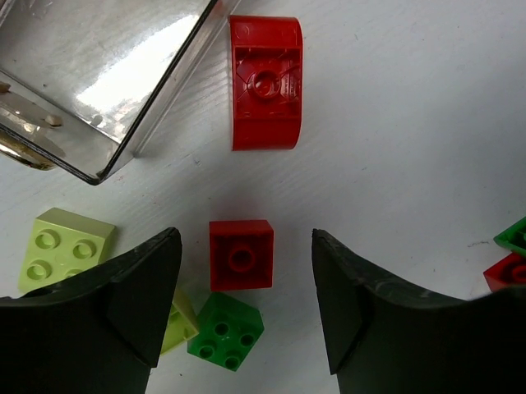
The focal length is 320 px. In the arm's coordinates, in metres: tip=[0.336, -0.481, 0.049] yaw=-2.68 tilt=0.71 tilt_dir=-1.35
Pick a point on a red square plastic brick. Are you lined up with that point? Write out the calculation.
Red square plastic brick: pixel (242, 245)
Spot straight below the gripper: (239, 226)
Offset right in the picture ≈ 0.001 m
Offset up in the picture ≈ -0.009 m
Picture right, in the arm's axes = (cos(yaw), sin(yaw)) = (cos(-2.68), sin(-2.68)) = (-0.895, -0.445)
Picture up, in the arm's axes = (-sin(yaw), cos(yaw)) = (0.445, -0.895)
Move = offset right · picture right + offset up · picture up = 0.001 · (-0.895, -0.445) + (-0.009) · (0.445, -0.895) = (-0.005, 0.008) m
Target = tip + move = (0.336, -0.481) + (-0.005, 0.008) = (0.331, -0.473) m
Length of the move = √((-0.005)² + 0.008²) = 0.009 m
Lined up (within 0.02 m)? 0.009 < 0.02, so yes
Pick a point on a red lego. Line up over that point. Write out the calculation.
Red lego: pixel (267, 44)
Spot straight below the gripper: (239, 226)
Offset right in the picture ≈ 0.011 m
Offset up in the picture ≈ 0.085 m
Picture right, in the arm's axes = (cos(yaw), sin(yaw)) = (cos(-2.68), sin(-2.68)) = (-0.895, -0.445)
Picture up, in the arm's axes = (-sin(yaw), cos(yaw)) = (0.445, -0.895)
Move = offset right · picture right + offset up · picture up = 0.011 · (-0.895, -0.445) + 0.085 · (0.445, -0.895) = (0.028, -0.081) m
Target = tip + move = (0.336, -0.481) + (0.028, -0.081) = (0.364, -0.562) m
Length of the move = √(0.028² + (-0.081)²) = 0.086 m
Lined up before the move (within 0.02 m)? 0.086 ≥ 0.02, so no
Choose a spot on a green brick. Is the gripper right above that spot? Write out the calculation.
Green brick: pixel (231, 324)
Spot straight below the gripper: (239, 226)
Offset right in the picture ≈ -0.006 m
Offset up in the picture ≈ -0.054 m
Picture right, in the arm's axes = (cos(yaw), sin(yaw)) = (cos(-2.68), sin(-2.68)) = (-0.895, -0.445)
Picture up, in the arm's axes = (-sin(yaw), cos(yaw)) = (0.445, -0.895)
Move = offset right · picture right + offset up · picture up = -0.006 · (-0.895, -0.445) + (-0.054) · (0.445, -0.895) = (-0.019, 0.051) m
Target = tip + move = (0.336, -0.481) + (-0.019, 0.051) = (0.317, -0.430) m
Length of the move = √((-0.019)² + 0.051²) = 0.054 m
Lined up (within 0.02 m)? 0.054 ≥ 0.02, so no
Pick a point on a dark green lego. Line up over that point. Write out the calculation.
Dark green lego: pixel (512, 238)
Spot straight below the gripper: (239, 226)
Offset right in the picture ≈ 0.180 m
Offset up in the picture ≈ -0.020 m
Picture right, in the arm's axes = (cos(yaw), sin(yaw)) = (cos(-2.68), sin(-2.68)) = (-0.895, -0.445)
Picture up, in the arm's axes = (-sin(yaw), cos(yaw)) = (0.445, -0.895)
Move = offset right · picture right + offset up · picture up = 0.180 · (-0.895, -0.445) + (-0.020) · (0.445, -0.895) = (-0.170, -0.062) m
Target = tip + move = (0.336, -0.481) + (-0.170, -0.062) = (0.166, -0.543) m
Length of the move = √((-0.170)² + (-0.062)²) = 0.181 m
Lined up before the move (within 0.02 m)? 0.181 ≥ 0.02, so no
